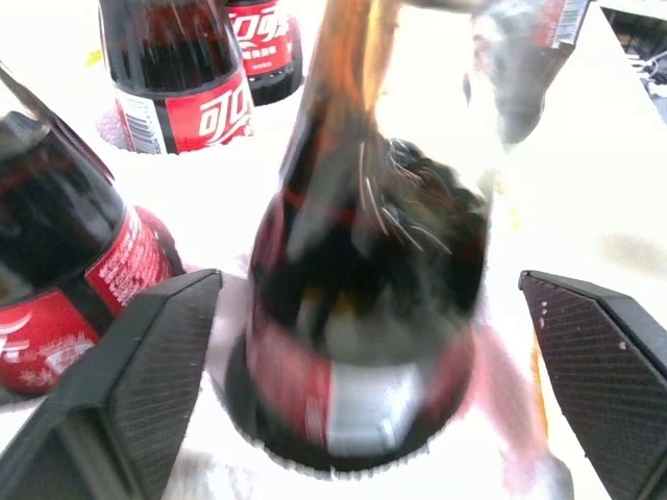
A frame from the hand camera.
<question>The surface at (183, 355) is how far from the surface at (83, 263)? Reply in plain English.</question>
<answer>Straight-line distance, the surface at (83, 263) to the surface at (183, 355): 1.5 in.</answer>
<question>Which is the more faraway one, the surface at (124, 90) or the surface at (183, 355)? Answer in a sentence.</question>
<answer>Depth comparison of the surface at (124, 90) and the surface at (183, 355): the farther is the surface at (124, 90).</answer>
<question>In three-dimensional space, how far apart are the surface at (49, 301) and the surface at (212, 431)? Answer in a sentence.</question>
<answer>The estimated distance from the surface at (212, 431) to the surface at (49, 301) is 1.9 in.</answer>
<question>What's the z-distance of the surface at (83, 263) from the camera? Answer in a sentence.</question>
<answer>The scene depth at the surface at (83, 263) is 3.7 in.</answer>
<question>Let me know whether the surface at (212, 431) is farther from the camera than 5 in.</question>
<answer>Nope</answer>
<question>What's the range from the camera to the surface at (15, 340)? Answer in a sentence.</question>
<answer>The surface at (15, 340) sits 3.7 in from the camera.</answer>
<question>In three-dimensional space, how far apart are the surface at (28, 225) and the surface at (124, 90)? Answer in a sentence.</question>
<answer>The straight-line distance between the surface at (28, 225) and the surface at (124, 90) is 3.0 in.</answer>
